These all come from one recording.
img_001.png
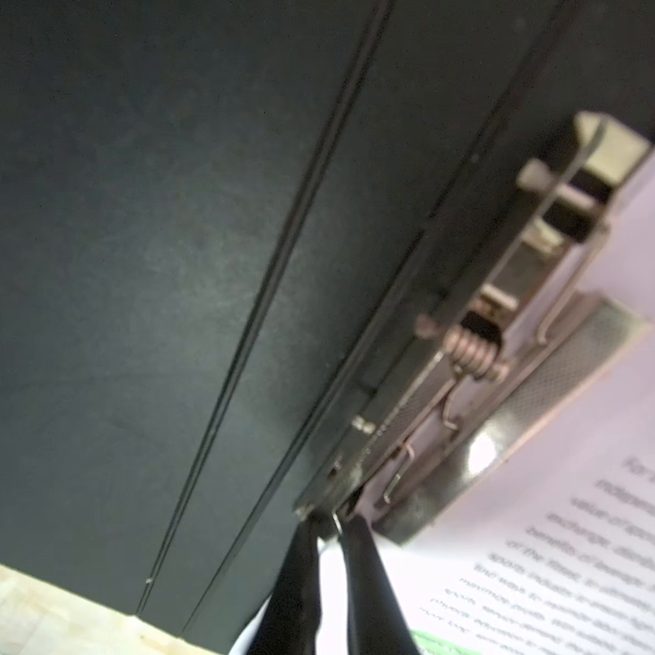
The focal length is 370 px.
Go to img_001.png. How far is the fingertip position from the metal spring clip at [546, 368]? 6.6 cm
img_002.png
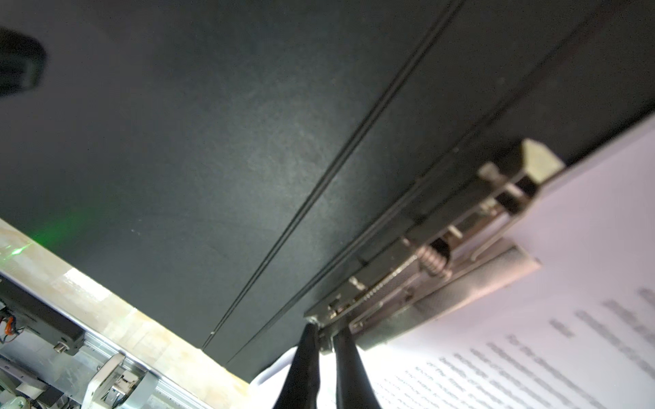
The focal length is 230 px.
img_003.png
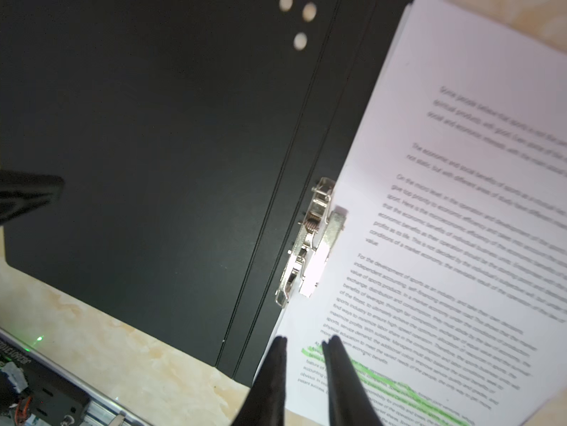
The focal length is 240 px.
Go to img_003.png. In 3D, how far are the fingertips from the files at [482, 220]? 13.9 cm
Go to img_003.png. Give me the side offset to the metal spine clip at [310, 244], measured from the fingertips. right by 0.6 cm
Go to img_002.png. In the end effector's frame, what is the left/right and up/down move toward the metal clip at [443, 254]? right by 3.3 cm, up by 4.8 cm
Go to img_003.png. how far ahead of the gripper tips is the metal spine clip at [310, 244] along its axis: 8.7 cm
